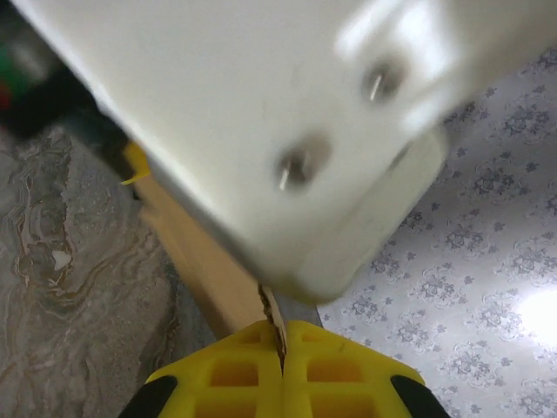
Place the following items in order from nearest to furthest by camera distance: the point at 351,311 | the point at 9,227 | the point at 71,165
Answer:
the point at 9,227, the point at 71,165, the point at 351,311

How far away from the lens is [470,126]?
48.2cm

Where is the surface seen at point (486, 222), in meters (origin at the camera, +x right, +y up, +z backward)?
(0.290, -0.018, -0.473)

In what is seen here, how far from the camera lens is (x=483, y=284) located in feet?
1.567

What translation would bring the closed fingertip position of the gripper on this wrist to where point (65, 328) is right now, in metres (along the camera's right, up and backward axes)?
(-0.222, -0.088, -0.253)

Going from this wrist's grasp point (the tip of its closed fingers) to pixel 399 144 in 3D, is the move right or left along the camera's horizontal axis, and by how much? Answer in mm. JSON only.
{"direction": "right", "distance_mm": 17}

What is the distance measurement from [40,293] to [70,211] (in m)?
0.100

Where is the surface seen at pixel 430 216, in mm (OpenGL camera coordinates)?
(231, -11, -520)

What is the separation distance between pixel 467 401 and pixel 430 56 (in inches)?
23.39

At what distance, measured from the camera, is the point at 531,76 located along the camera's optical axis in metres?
0.437

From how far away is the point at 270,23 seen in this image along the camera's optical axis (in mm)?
46

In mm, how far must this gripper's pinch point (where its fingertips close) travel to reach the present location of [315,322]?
572

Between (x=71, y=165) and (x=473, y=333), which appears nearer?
(x=71, y=165)

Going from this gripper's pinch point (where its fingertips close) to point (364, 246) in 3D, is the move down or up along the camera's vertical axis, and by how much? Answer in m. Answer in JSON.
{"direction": "up", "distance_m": 0.029}

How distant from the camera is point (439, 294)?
1.688 ft

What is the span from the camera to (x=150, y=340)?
15.91 inches

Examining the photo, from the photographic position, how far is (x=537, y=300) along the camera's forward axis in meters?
0.440

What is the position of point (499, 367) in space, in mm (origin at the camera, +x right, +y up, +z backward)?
(306, -219, -468)

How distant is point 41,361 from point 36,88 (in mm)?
358

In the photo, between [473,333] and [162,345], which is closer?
[162,345]

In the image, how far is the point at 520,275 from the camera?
45.1 centimetres

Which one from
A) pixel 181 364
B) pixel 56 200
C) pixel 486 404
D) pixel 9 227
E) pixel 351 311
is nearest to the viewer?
pixel 181 364

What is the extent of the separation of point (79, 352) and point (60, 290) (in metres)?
0.067

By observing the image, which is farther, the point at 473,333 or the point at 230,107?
the point at 473,333

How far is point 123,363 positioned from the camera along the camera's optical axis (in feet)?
1.221

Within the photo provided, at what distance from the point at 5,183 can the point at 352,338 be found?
0.555 meters

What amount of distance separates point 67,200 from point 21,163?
6.1cm
